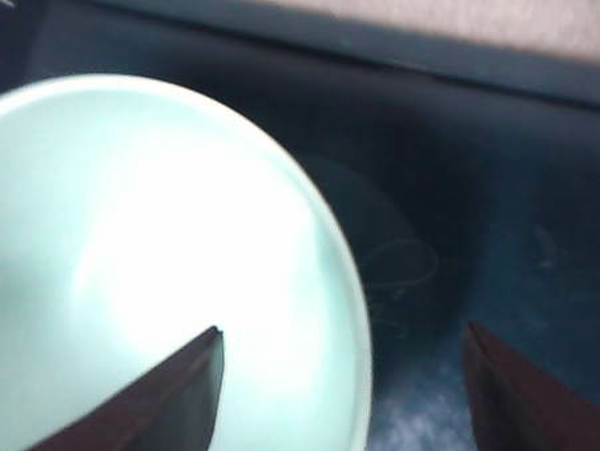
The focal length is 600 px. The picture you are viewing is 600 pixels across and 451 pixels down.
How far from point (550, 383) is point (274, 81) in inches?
4.73

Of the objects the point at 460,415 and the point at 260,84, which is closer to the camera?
the point at 460,415

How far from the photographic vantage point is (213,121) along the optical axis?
12.5 centimetres

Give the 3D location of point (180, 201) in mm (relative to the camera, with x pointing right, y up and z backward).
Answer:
(-34, 7, -172)

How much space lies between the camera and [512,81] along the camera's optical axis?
158mm

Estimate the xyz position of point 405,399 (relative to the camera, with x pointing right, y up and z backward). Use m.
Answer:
(0.029, -0.048, -0.165)

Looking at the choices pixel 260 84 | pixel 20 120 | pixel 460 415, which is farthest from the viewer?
pixel 260 84

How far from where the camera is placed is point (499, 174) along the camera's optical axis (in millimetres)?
160

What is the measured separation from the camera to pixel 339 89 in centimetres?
17.4

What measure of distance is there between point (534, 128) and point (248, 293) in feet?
0.30

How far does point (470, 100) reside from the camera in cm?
16.3

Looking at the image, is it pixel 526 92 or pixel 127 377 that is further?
pixel 127 377

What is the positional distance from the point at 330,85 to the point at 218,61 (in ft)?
0.12

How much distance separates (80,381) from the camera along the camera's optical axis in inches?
7.00

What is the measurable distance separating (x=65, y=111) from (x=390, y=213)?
8.7cm

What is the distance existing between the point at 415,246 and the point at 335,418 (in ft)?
0.19

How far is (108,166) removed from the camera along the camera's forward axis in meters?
0.16

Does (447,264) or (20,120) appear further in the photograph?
(447,264)

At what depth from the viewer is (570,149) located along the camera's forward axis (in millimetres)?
155

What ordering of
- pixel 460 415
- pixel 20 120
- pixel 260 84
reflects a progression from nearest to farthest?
pixel 20 120 < pixel 460 415 < pixel 260 84

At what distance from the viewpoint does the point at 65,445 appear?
83mm

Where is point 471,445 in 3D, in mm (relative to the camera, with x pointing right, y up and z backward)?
(45, -58, -159)

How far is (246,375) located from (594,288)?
98 millimetres
